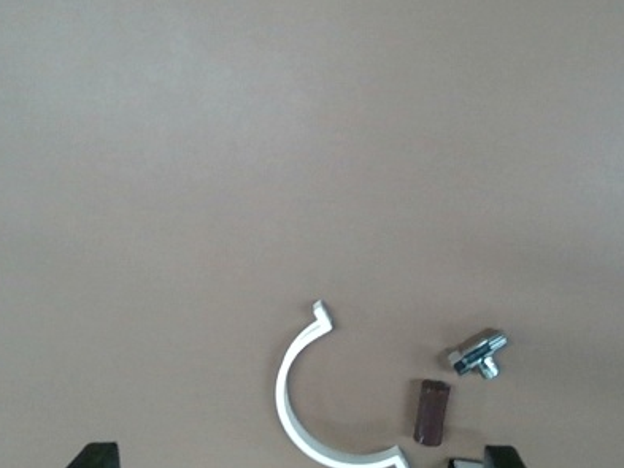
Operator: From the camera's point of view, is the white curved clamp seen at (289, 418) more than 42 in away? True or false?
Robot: False
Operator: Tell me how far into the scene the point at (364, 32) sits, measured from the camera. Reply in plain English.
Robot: From where the picture was taken, the point at (364, 32) is about 23.1 in away.
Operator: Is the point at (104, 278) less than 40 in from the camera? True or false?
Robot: True
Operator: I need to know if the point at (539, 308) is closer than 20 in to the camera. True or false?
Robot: False
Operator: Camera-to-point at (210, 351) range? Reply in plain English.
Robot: The point at (210, 351) appears at a camera distance of 25.2 in.
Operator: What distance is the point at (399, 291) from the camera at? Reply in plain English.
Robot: From the lens, the point at (399, 291) is about 24.2 in away.
